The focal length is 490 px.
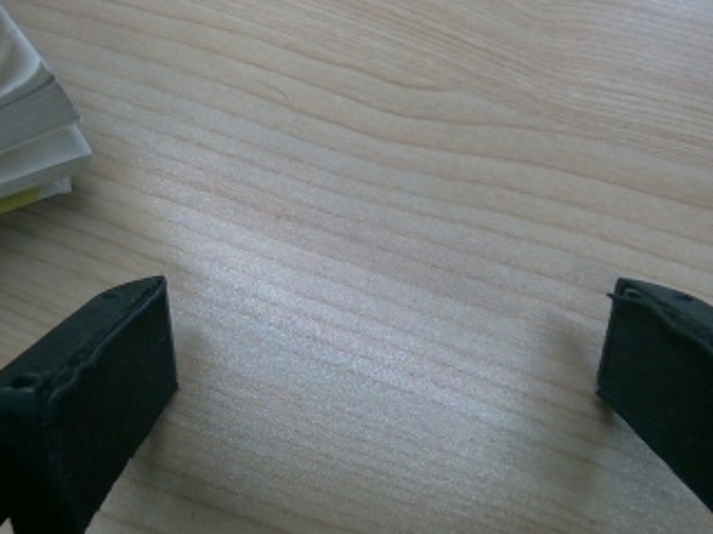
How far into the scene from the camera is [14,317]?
0.102m

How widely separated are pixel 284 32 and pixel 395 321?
88mm

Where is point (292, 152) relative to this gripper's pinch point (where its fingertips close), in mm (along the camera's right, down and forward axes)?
(-22, -35, 8)

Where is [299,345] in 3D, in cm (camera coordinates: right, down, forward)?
(-1.2, 1.7, 10.3)

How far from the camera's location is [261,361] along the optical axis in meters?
0.101

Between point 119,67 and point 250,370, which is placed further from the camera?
point 119,67

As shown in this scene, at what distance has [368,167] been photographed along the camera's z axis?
0.393 feet

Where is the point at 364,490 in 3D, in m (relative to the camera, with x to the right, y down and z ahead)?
(0.001, 0.043, 0.093)

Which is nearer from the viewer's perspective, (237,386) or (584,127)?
(237,386)

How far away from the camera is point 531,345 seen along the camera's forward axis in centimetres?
10.5

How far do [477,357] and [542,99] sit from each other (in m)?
0.073

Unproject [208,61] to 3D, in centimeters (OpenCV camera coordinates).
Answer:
(-4.0, -5.6, 13.0)

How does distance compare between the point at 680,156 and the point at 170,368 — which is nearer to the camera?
the point at 170,368

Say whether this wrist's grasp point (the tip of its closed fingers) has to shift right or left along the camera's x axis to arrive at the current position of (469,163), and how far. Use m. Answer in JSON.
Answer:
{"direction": "right", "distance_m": 0.022}

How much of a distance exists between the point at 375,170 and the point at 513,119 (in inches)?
1.57

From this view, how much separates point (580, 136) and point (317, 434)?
0.323 feet

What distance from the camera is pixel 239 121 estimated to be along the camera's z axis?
12.3 centimetres

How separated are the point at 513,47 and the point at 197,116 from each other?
0.292ft

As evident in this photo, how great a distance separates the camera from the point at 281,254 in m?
0.110

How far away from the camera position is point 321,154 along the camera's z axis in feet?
0.395

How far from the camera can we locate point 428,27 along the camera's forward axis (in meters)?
0.138

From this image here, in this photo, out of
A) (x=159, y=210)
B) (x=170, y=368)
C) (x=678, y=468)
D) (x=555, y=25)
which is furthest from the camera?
(x=555, y=25)

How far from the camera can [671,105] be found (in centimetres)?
13.1

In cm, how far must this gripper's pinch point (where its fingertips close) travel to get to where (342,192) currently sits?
2.7

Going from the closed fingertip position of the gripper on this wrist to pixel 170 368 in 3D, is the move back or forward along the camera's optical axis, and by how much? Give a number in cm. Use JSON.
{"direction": "back", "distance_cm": 2.1}

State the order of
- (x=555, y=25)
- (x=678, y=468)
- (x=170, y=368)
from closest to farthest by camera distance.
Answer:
(x=678, y=468) → (x=170, y=368) → (x=555, y=25)

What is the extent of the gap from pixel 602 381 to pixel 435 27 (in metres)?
0.103
